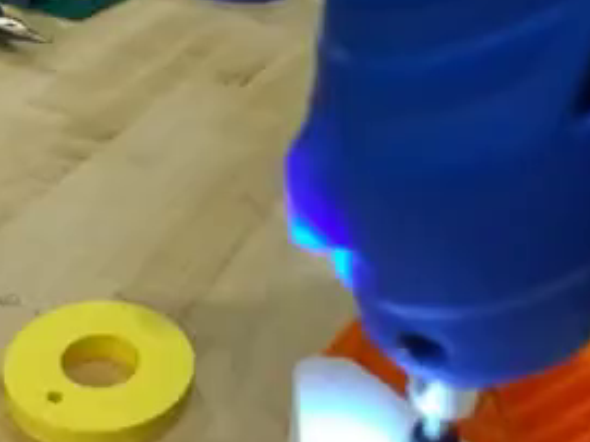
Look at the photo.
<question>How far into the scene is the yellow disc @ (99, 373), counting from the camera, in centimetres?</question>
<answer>37.9 centimetres</answer>
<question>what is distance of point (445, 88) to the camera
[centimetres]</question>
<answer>8.7 centimetres</answer>
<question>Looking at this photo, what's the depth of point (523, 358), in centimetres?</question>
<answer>11.2 centimetres</answer>
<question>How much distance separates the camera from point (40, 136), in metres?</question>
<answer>0.572 metres</answer>
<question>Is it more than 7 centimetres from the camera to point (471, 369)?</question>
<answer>yes</answer>
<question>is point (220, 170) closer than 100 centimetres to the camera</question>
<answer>yes</answer>
